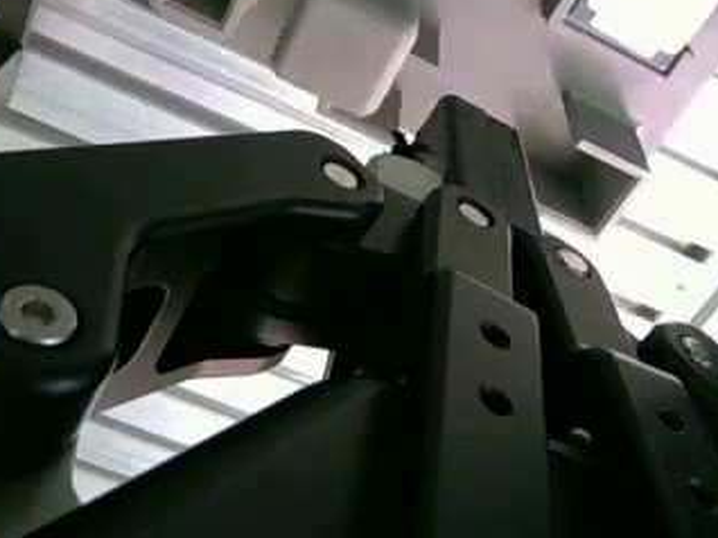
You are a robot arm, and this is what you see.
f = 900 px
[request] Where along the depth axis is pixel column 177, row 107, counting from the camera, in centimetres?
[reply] 38.8 cm
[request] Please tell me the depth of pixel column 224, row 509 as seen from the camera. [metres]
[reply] 0.069 m
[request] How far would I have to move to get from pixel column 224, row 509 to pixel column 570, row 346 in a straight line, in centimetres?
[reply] 5.4 cm
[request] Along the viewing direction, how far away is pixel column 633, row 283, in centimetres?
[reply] 42.5 cm
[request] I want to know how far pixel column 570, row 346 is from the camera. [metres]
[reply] 0.108 m
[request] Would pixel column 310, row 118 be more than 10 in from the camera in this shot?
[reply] Yes
